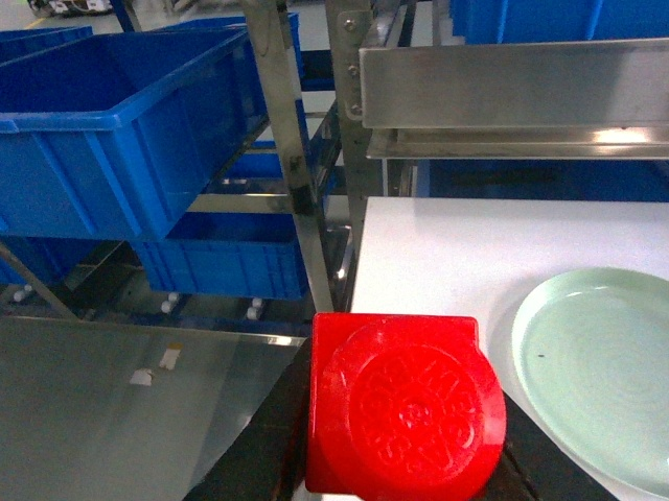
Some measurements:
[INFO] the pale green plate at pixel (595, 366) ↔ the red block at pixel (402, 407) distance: 32.0 cm
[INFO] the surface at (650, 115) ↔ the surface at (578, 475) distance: 37.9 cm
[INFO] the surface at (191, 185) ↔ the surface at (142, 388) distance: 81.4 cm
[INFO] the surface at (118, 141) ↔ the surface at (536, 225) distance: 44.6 cm
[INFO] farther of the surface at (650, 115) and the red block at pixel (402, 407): The surface at (650, 115)
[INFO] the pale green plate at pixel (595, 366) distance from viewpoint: 31.8 cm
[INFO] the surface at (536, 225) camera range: 42.4 cm
